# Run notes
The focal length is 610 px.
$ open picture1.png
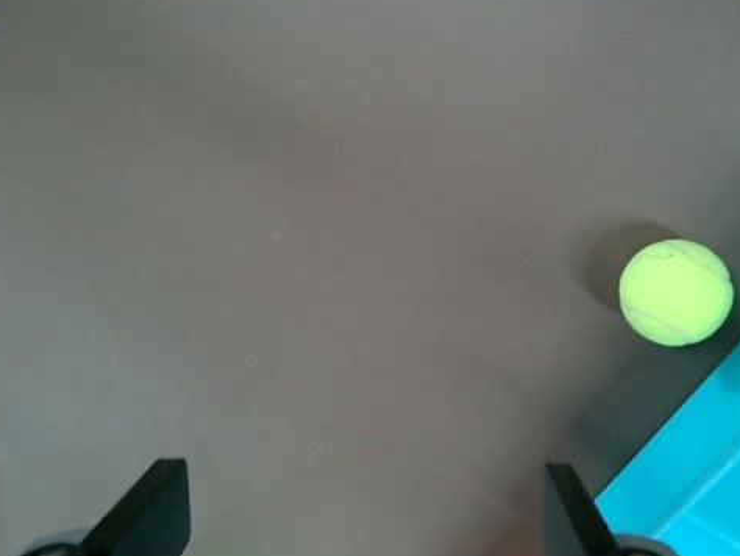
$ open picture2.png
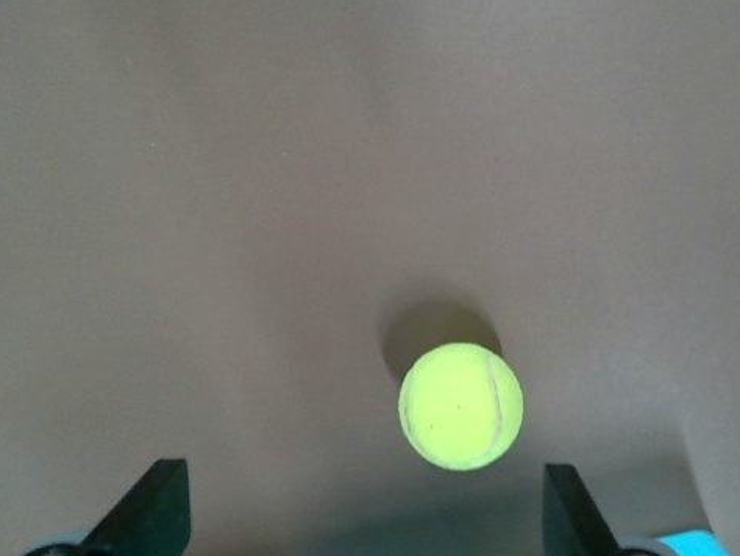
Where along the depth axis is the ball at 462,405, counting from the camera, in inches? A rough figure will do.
12 in.

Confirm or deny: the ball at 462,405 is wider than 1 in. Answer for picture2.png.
Yes.

